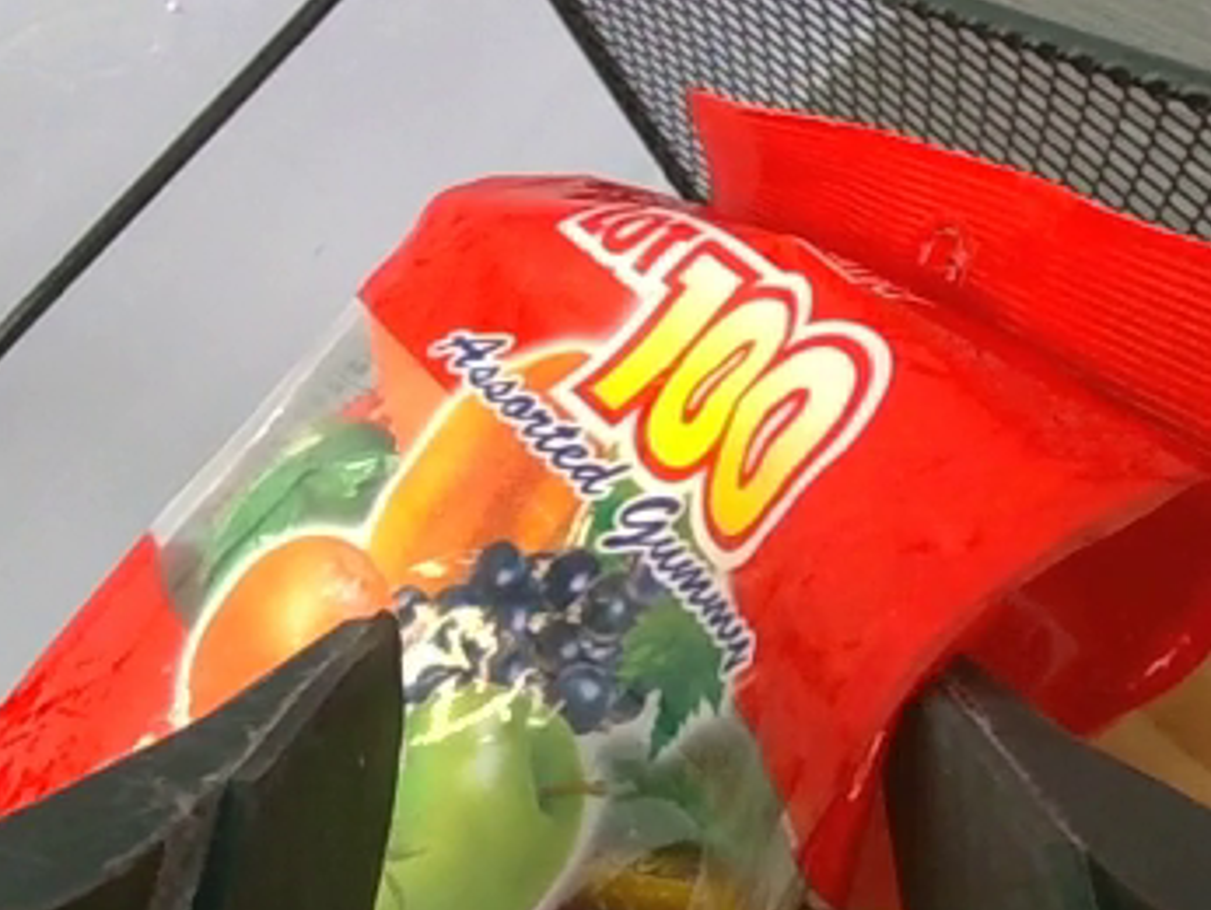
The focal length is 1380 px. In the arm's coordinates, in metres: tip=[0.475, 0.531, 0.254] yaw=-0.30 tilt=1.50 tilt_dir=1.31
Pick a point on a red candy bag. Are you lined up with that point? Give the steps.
Red candy bag: pixel (652, 530)
Where the gripper would land if lowered vertically: (630, 657)
Gap right in the image ≈ 0.004 m
Gap up in the image ≈ 0.014 m
Image right, in the arm's axes = (cos(yaw), sin(yaw)) = (cos(-0.30), sin(-0.30)) = (0.955, -0.296)
Image up, in the arm's axes = (-sin(yaw), cos(yaw)) = (0.296, 0.955)
Move = gap right × image right + gap up × image up = 0.004 × (0.955, -0.296) + 0.014 × (0.296, 0.955) = (0.008, 0.012) m
Goal = tip + move = (0.475, 0.531) + (0.008, 0.012) = (0.483, 0.543) m
Length of the move = √(0.008² + 0.012²) = 0.014 m
Lined up (within 0.02 m)? 0.014 < 0.02, so yes
